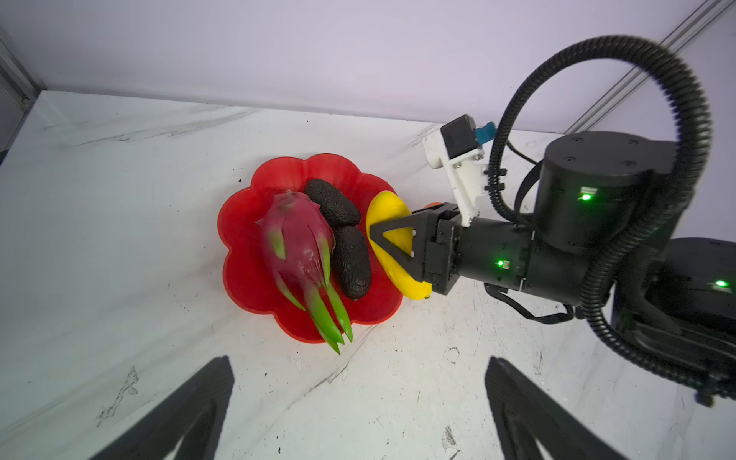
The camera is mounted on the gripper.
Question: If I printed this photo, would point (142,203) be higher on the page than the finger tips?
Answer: yes

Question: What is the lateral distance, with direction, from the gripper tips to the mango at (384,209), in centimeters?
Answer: 2.8 centimeters to the right

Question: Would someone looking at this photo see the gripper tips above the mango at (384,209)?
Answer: no

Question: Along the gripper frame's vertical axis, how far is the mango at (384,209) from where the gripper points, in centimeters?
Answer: 2.8 centimeters down

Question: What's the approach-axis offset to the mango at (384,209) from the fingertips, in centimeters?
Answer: 21.1 centimeters

